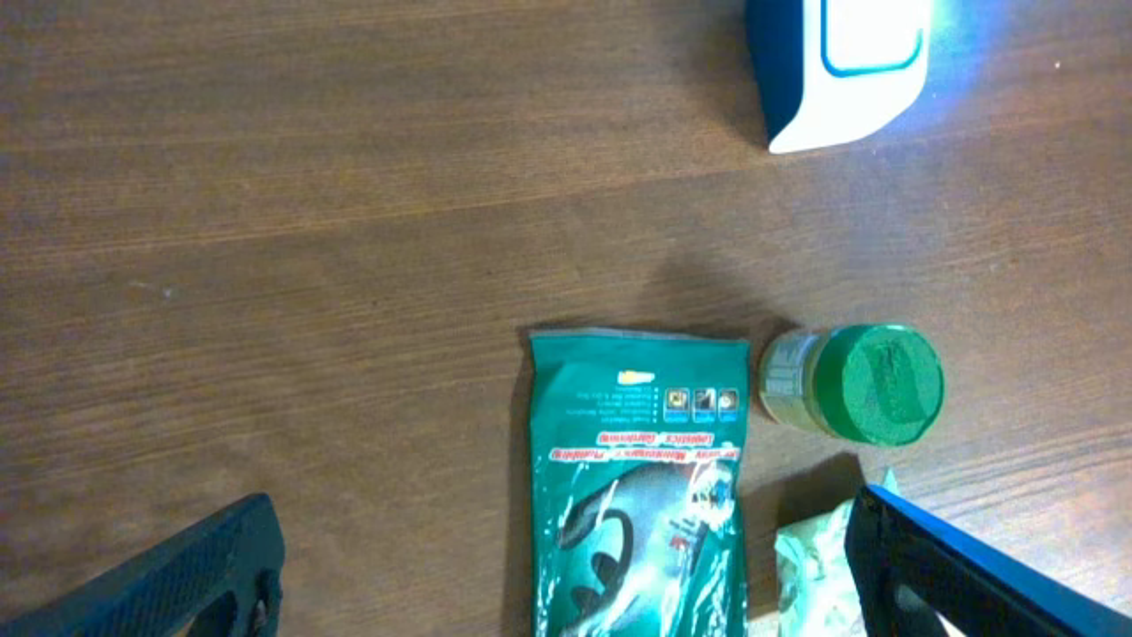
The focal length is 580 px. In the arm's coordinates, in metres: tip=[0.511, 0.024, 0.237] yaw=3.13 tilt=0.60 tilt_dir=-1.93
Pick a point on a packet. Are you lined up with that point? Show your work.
Packet: at (639, 400)
Where the gripper would land if lowered vertically: (470, 416)
Offset right in the image ~ 0.097 m
Offset up in the image ~ 0.011 m
Image right, in the arm's axes = (cos(yaw), sin(yaw)) = (cos(3.13), sin(3.13)) = (-1.000, 0.012)
Image up, in the arm's axes = (-sin(yaw), cos(yaw)) = (-0.012, -1.000)
Move = offset right * image right + offset up * image up = 0.097 * (-1.000, 0.012) + 0.011 * (-0.012, -1.000) = (-0.097, -0.010) m
Target = tip + move = (0.511, 0.024) + (-0.097, -0.010) = (0.414, 0.014) m
Length of the move = sqrt((-0.097)**2 + (-0.010)**2) = 0.098 m
Lined up (within 0.02 m)? 0.098 >= 0.02, so no
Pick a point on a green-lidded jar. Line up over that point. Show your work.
Green-lidded jar: at (851, 379)
Where the gripper would land if lowered vertically: (470, 416)
Offset right in the image ~ 0.192 m
Offset up in the image ~ 0.025 m
Image right, in the arm's axes = (cos(yaw), sin(yaw)) = (cos(3.13), sin(3.13)) = (-1.000, 0.012)
Image up, in the arm's axes = (-sin(yaw), cos(yaw)) = (-0.012, -1.000)
Move = offset right * image right + offset up * image up = 0.192 * (-1.000, 0.012) + 0.025 * (-0.012, -1.000) = (-0.192, -0.023) m
Target = tip + move = (0.511, 0.024) + (-0.192, -0.023) = (0.319, 0.001) m
Length of the move = sqrt((-0.192)**2 + (-0.023)**2) = 0.193 m
Lined up before the move (within 0.02 m)? 0.193 >= 0.02, so no
